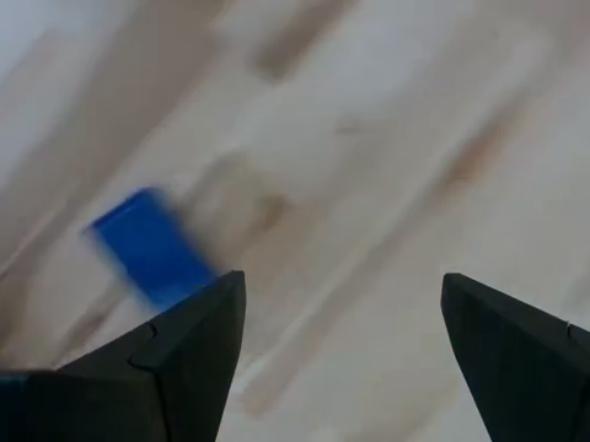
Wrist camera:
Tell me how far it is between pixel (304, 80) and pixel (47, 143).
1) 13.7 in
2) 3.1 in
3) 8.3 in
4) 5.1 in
4
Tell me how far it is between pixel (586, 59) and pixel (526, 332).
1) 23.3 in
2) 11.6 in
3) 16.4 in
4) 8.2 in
4
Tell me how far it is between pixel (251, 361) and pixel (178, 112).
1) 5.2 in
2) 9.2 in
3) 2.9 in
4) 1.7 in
1
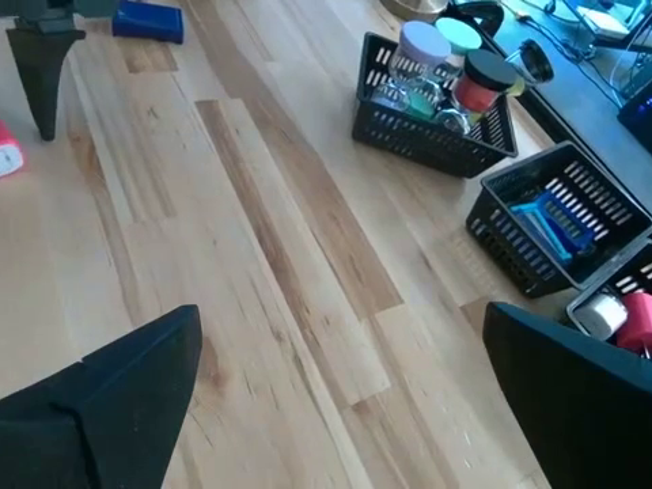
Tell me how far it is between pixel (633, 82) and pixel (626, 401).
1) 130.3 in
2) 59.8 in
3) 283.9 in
1
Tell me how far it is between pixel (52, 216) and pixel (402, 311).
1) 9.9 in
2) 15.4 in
1
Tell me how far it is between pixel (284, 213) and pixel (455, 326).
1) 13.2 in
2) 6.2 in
2
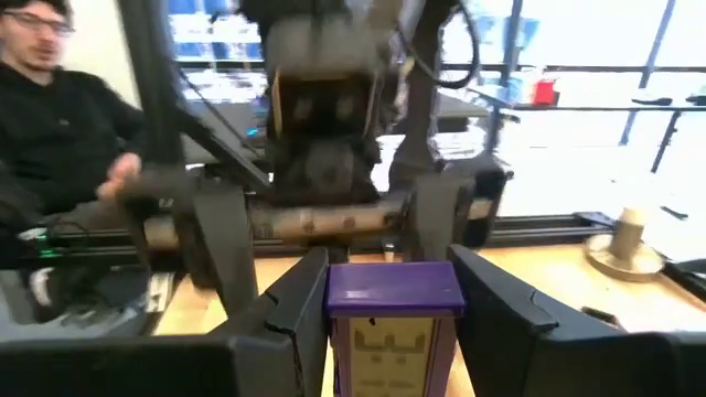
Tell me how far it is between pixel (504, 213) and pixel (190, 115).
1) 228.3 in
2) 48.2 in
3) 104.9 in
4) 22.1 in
4
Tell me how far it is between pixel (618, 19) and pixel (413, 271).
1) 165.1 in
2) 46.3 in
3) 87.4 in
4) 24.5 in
1
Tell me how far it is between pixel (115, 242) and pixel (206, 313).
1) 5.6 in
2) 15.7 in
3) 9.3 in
3
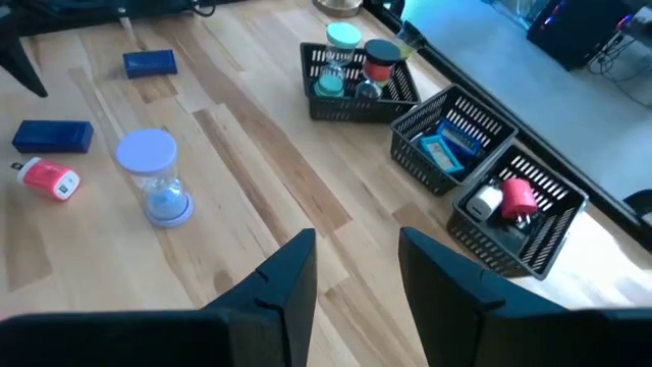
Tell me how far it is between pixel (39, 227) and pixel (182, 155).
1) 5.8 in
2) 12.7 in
1
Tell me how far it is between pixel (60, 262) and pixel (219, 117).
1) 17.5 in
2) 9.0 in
2
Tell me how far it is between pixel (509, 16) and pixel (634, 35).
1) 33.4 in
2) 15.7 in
1
